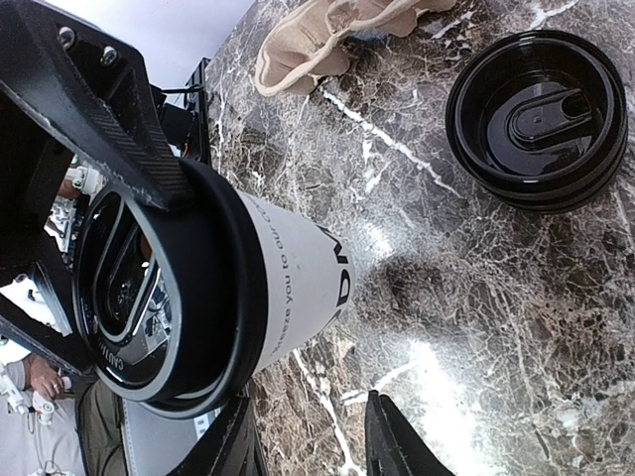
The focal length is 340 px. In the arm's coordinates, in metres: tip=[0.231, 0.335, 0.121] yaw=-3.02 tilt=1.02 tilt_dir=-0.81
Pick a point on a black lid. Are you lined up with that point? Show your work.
Black lid: pixel (537, 124)
Spot straight below the gripper: (448, 374)
Gap right in the picture ≈ 0.076 m
Gap up in the picture ≈ 0.112 m
Picture right, in the arm's axes = (cos(yaw), sin(yaw)) = (cos(-3.02), sin(-3.02)) = (-0.993, -0.121)
Picture up, in the arm's axes = (-sin(yaw), cos(yaw)) = (0.121, -0.993)
Move = gap right × picture right + gap up × picture up = 0.076 × (-0.993, -0.121) + 0.112 × (0.121, -0.993) = (-0.062, -0.120) m
New position = tip + move = (0.231, 0.335) + (-0.062, -0.120) = (0.169, 0.215) m
Length of the move = √((-0.062)² + (-0.120)²) = 0.135 m
Lined up (within 0.02 m)? 0.135 ≥ 0.02, so no
